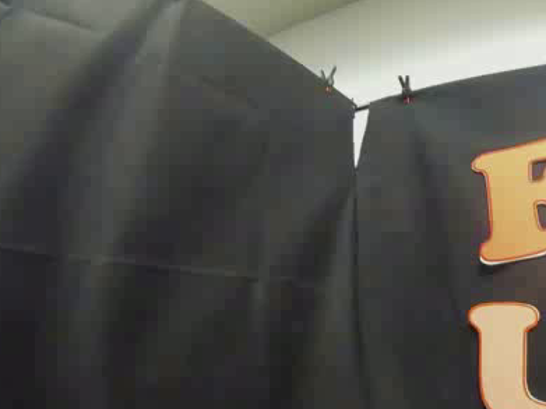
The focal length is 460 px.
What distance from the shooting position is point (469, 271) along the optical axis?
93.1 cm

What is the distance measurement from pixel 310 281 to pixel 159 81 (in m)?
0.632

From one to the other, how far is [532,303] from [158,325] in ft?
2.426

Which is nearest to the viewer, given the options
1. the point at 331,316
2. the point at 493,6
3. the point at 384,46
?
the point at 331,316

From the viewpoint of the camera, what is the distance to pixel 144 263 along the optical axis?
787mm

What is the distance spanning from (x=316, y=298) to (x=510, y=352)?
48.5cm

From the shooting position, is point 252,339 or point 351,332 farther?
point 351,332

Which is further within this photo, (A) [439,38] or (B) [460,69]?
(A) [439,38]

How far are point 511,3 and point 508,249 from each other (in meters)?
1.303

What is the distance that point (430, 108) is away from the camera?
4.002 ft

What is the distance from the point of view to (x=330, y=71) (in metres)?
1.449

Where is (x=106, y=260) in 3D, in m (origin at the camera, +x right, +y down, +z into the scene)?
(-0.295, 0.084, 0.737)

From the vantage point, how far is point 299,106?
4.001 ft

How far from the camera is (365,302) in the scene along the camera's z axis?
1129 mm

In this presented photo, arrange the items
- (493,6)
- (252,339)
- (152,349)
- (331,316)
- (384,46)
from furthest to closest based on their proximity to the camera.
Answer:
1. (384,46)
2. (493,6)
3. (331,316)
4. (252,339)
5. (152,349)

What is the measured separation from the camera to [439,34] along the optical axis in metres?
1.712

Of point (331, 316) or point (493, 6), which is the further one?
point (493, 6)

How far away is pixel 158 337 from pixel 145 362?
5.6cm

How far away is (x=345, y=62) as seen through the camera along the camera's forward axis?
6.540 feet

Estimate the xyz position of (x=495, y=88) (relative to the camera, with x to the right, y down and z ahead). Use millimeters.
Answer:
(548, -377, 1065)

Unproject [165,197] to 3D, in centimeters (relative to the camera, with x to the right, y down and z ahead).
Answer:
(-21.1, -2.4, 85.4)

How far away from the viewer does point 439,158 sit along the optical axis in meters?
1.112

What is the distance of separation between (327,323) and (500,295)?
0.431 meters
